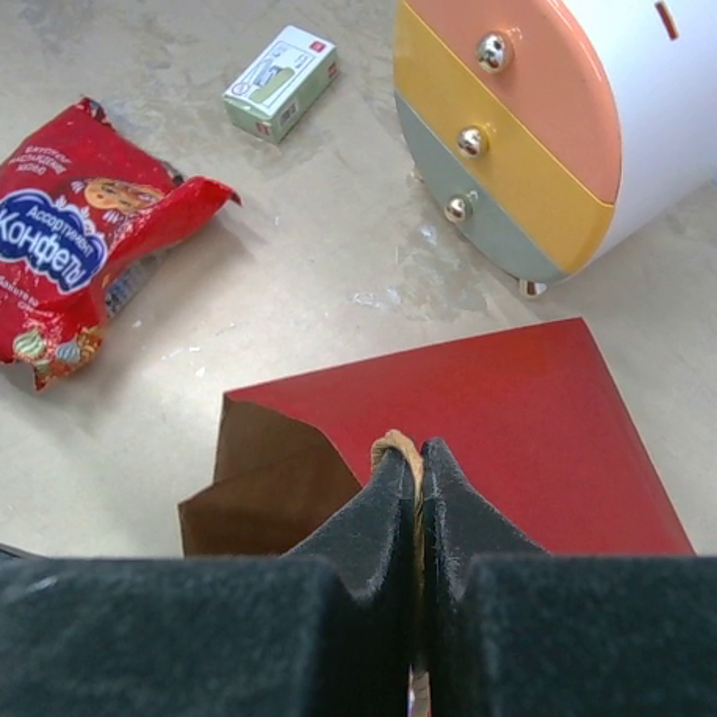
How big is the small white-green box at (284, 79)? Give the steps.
Real span ~ 11.8 cm
Edges: (242, 128), (320, 38)
Span in the image = sqrt((320 - 242)**2 + (128 - 38)**2) = 119 px
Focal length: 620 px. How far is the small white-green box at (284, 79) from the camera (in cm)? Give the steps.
Distance from the camera = focal length * real span / span in the image = 620 * 11.8 / 119 = 61.5 cm
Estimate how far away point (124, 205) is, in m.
0.461
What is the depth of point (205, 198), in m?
0.489
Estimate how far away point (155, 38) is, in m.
0.625
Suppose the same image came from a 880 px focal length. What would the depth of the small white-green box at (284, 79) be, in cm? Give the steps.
Distance from the camera = focal length * real span / span in the image = 880 * 11.8 / 119 = 87.3 cm
